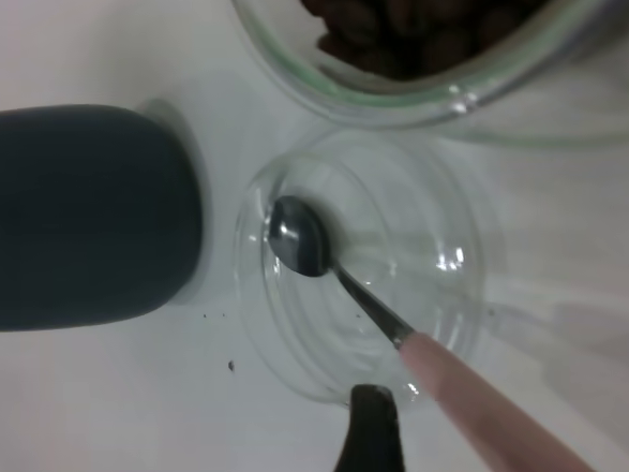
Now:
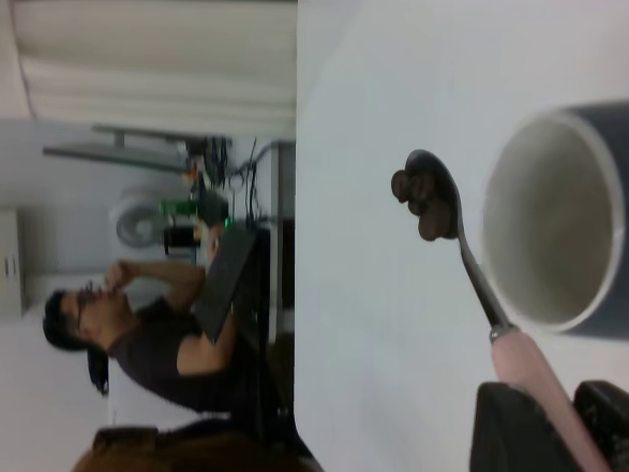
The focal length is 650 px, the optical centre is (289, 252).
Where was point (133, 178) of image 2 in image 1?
out of view
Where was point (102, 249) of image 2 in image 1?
out of view
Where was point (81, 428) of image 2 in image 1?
out of view
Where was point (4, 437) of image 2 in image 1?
out of view
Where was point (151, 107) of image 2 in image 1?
out of view
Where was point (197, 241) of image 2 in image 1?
out of view
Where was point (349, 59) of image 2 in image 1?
out of view
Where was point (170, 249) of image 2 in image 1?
out of view
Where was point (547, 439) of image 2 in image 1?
on the gripper
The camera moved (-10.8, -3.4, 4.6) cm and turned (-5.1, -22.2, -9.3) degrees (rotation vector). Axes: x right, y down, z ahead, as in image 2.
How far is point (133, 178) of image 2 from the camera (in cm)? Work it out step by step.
Same point in image 1: out of view, so can't triangulate
Estimated depth ≈ 254.9 cm
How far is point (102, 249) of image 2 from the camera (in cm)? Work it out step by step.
Same point in image 1: out of view, so can't triangulate
Estimated depth ≈ 257.2 cm
